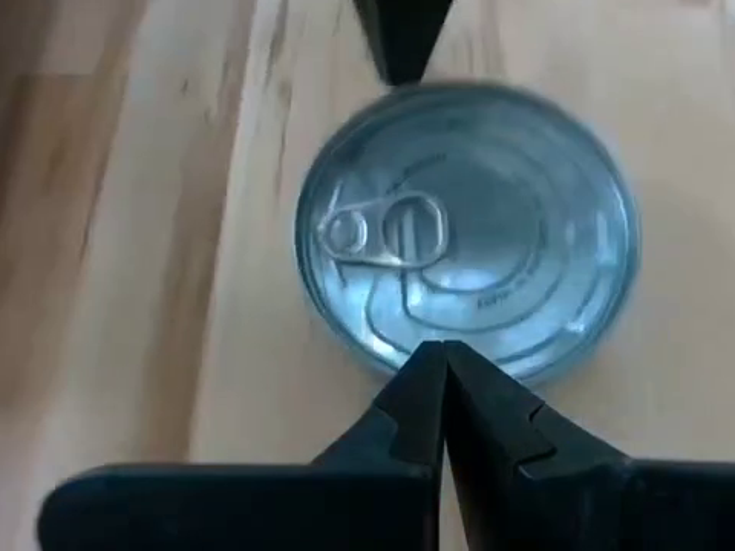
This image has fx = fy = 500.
What's the distance to point <717, 94> from the camera position? Give it in inches. Roughly is fine. Don't use digits.
=> seven inches
Please identify which of point <186, 88> and point <568, 280> is nearest the camera.
=> point <568, 280>
Where along the depth axis is point <88, 423>, counting from the camera? Give it in inches. Roughly is fine. Don't use digits.
=> six inches
